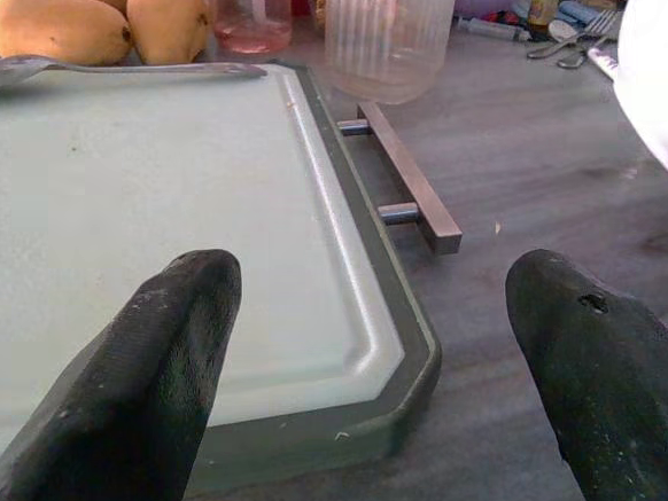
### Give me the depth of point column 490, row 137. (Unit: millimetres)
Close to 292 millimetres.

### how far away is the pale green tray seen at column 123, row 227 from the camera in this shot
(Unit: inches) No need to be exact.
It's about 7 inches away.

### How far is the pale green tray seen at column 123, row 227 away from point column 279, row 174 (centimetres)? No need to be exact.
roughly 7 centimetres

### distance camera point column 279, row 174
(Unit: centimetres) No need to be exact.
It's roughly 21 centimetres from the lens.

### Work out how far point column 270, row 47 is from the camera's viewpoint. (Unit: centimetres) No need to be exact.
Close to 40 centimetres.

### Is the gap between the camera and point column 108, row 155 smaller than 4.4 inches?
Nope

